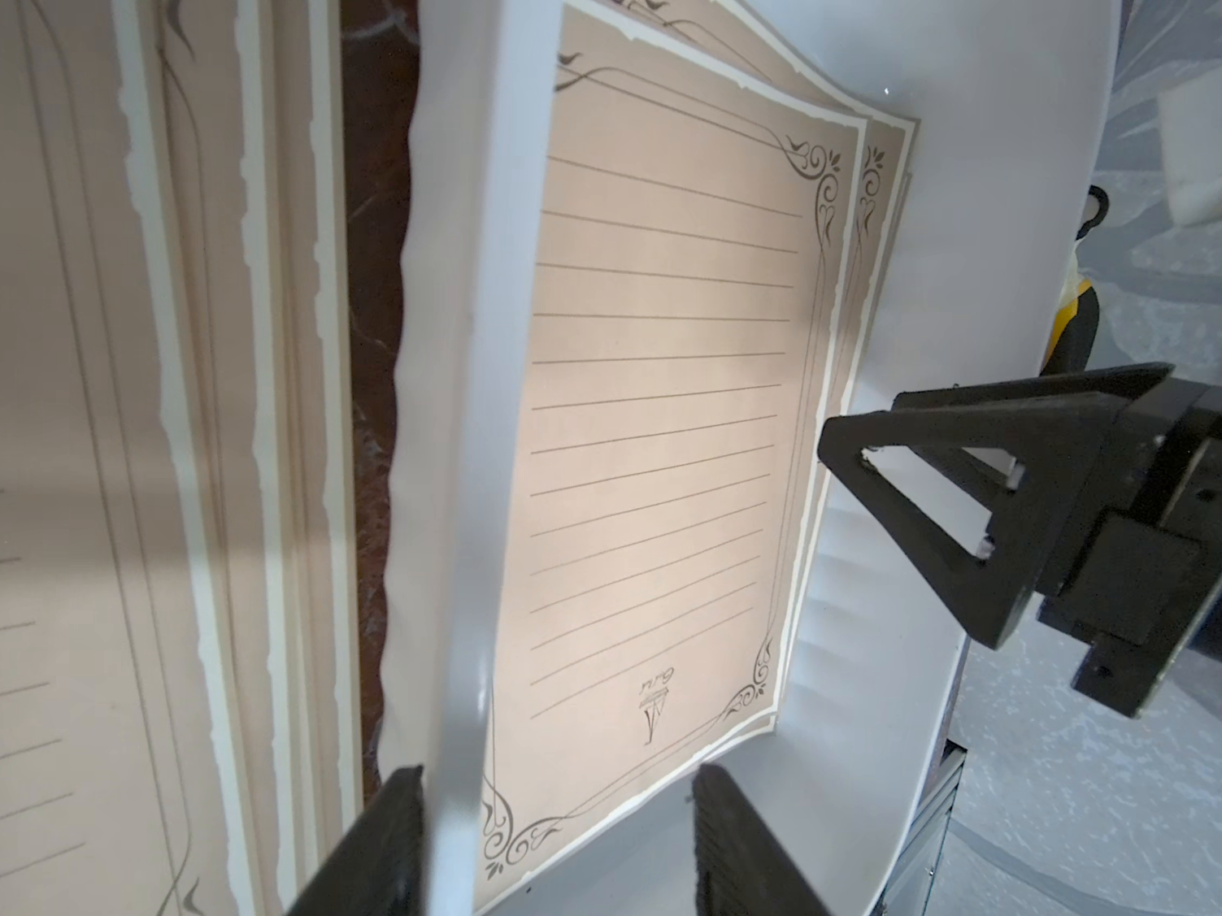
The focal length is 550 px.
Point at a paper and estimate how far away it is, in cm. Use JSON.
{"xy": [696, 241], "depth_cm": 17.8}
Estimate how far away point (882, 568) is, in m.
0.253
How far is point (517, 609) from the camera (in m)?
0.168
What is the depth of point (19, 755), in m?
0.103
